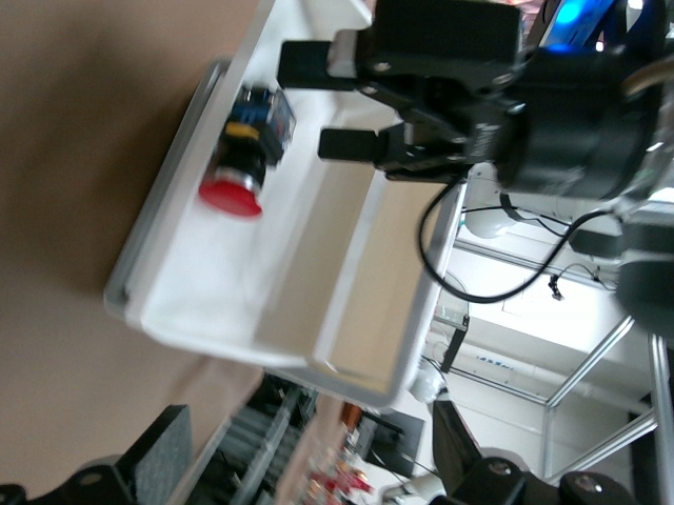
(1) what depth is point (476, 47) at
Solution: 158 mm
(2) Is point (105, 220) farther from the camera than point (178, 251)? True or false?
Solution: True
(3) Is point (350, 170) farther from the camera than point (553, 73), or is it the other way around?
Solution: Point (350, 170)
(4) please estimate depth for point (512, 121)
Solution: 192 mm
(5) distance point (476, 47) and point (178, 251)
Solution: 201 mm
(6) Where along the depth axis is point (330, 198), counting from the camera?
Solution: 383 mm
